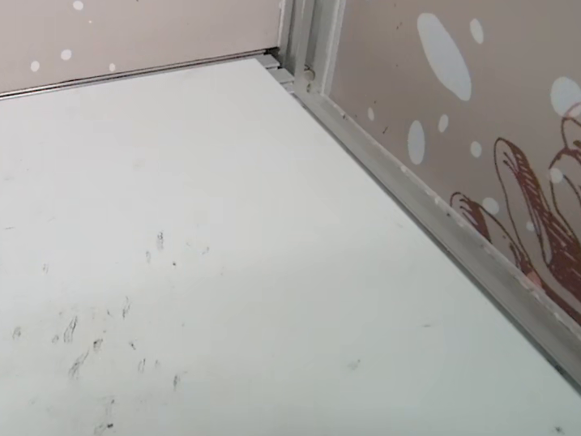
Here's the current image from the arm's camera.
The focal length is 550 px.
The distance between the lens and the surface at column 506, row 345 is 11.1 inches.
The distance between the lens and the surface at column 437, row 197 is 17.4 inches.
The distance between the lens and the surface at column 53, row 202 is 12.2 inches.
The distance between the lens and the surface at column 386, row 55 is 18.1 inches.
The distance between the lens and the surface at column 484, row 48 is 15.0 inches.
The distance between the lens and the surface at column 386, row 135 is 19.0 inches.
